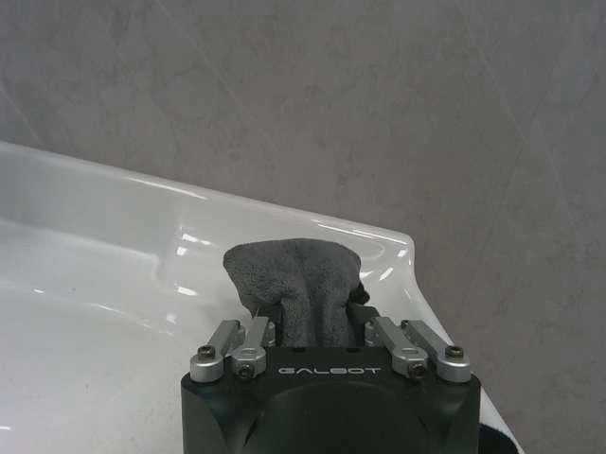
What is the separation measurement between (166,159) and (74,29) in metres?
0.127

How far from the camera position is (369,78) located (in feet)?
1.053

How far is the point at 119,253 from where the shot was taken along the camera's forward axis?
1.076 feet

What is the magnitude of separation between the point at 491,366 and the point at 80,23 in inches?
21.25

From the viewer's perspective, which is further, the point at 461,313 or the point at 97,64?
the point at 461,313

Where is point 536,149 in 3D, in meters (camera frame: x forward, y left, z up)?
(0.340, -0.221, 0.074)

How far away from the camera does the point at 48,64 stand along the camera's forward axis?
0.319 meters

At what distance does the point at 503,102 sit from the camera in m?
0.326

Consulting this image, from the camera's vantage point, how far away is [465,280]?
0.388 m

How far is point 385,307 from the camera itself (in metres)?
0.285

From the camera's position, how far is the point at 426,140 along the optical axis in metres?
0.339

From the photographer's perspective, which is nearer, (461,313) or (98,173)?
(98,173)

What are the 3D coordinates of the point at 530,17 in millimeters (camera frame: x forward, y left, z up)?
(304, -194, 176)

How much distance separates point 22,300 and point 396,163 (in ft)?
1.050

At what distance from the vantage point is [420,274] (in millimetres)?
386

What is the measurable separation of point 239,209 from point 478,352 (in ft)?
1.032

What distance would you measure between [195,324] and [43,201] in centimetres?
18.6

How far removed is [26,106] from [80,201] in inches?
3.92

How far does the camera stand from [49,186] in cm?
32.5

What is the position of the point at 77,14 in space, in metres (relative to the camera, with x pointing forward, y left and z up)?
(0.306, 0.184, 0.179)

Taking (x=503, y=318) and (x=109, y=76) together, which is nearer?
(x=109, y=76)
